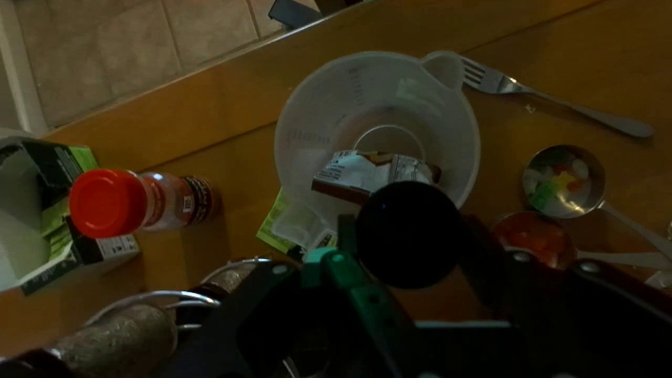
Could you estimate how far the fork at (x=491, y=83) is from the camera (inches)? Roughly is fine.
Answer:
14 inches
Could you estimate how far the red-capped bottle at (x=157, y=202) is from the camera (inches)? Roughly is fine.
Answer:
12 inches
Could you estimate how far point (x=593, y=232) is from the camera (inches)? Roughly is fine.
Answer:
13 inches
